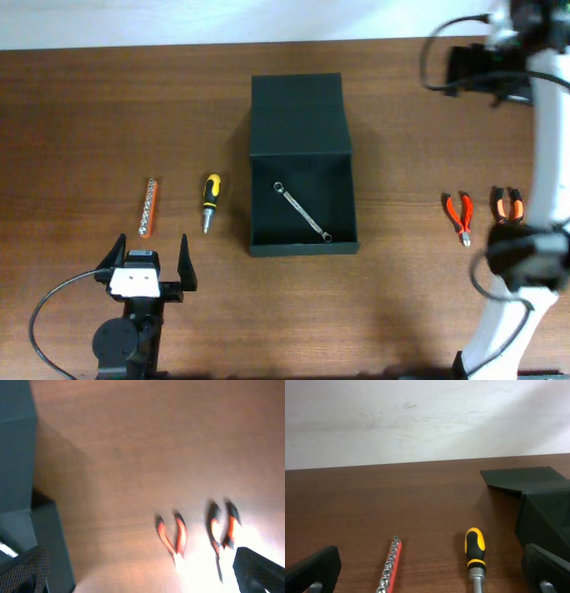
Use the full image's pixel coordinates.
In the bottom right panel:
> Forward distance along the gripper's pointing direction, fingertips to the red socket rail at (390, 563)?
123 millimetres
> Relative to my fingertips, how far to the side is the red socket rail at (390, 563)?
58 millimetres left
> how far is the yellow-black screwdriver at (475, 551) off the gripper centerline, left or right?
62 millimetres right
> What's the camera's distance to the yellow-black screwdriver at (475, 551)?
273 millimetres
